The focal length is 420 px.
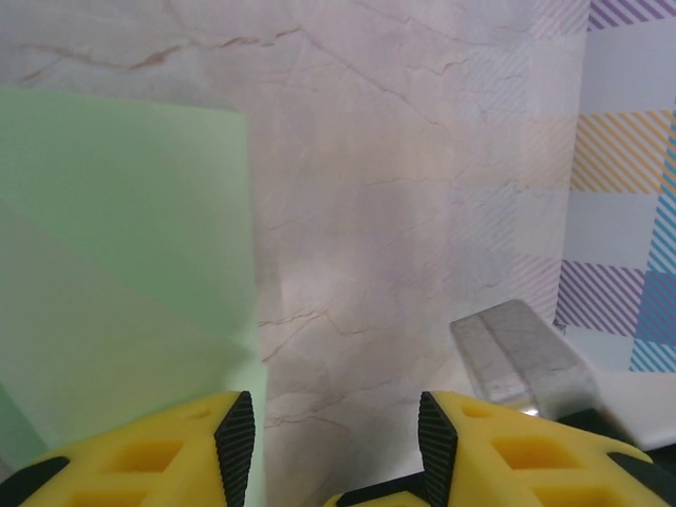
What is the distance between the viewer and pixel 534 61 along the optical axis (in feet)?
0.927

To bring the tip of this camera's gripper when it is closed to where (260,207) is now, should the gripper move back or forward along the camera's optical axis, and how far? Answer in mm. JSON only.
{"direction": "forward", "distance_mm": 20}

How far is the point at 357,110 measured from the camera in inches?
5.48

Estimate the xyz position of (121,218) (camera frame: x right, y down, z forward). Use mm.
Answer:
(-43, -8, 85)

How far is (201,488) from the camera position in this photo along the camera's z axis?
0.200 ft

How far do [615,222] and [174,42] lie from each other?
1.719ft

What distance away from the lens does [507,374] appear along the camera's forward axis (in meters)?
0.096

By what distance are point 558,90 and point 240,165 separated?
1.109 ft

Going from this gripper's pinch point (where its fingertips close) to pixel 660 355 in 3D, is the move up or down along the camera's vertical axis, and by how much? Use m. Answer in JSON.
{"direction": "down", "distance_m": 0.082}

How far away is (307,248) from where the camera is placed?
130mm

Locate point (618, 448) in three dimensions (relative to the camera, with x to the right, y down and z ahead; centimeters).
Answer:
(4.5, 3.0, 6.4)

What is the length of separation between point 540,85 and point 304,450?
11.62 inches

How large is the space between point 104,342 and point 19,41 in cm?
5.6

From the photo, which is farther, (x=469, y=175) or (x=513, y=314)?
(x=469, y=175)

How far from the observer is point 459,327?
0.120 meters

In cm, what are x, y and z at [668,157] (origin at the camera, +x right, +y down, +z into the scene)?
(34.9, -10.1, 42.7)

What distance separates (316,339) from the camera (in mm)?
140

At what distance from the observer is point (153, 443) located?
7.0cm

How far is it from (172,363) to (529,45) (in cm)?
28.8

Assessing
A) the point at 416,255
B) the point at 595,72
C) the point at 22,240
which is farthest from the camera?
the point at 595,72

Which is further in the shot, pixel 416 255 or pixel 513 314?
pixel 416 255

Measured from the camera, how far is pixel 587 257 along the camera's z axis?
0.498 metres

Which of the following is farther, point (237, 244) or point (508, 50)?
point (508, 50)

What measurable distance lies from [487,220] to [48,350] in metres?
0.234

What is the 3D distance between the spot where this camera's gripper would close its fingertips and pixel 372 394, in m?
0.087

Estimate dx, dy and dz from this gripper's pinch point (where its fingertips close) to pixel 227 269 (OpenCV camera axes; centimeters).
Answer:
(-2.8, -3.1, 1.5)

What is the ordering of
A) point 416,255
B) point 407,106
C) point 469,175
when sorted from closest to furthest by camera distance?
point 407,106
point 416,255
point 469,175
